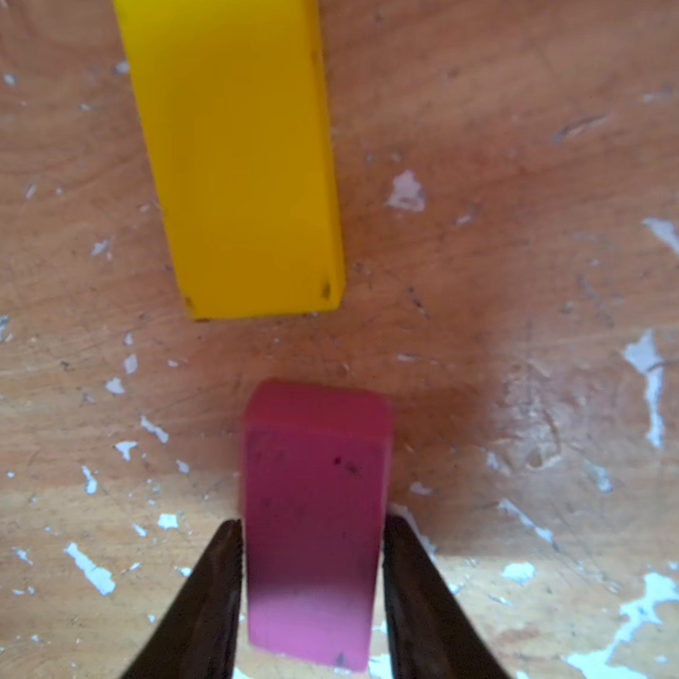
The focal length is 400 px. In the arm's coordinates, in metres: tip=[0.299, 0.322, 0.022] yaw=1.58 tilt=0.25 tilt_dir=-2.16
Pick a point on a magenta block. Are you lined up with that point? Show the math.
Magenta block: at (315, 459)
Spot straight below the gripper: (318, 541)
Gap right in the picture ≈ 0.001 m
Gap up in the picture ≈ 0.029 m
Picture right, in the arm's axes = (cos(yaw), sin(yaw)) = (cos(1.58), sin(1.58)) = (-0.009, 1.000)
Picture up, in the arm's axes = (-sin(yaw), cos(yaw)) = (-1.000, -0.009)
Move = gap right * picture right + gap up * picture up = 0.001 * (-0.009, 1.000) + 0.029 * (-1.000, -0.009) = (-0.029, 0.001) m
New position = tip + move = (0.299, 0.322) + (-0.029, 0.001) = (0.270, 0.323) m
Length of the move = sqrt((-0.029)^2 + 0.001^2) = 0.029 m
Lined up (within 0.02 m)? 0.029 >= 0.02, so no
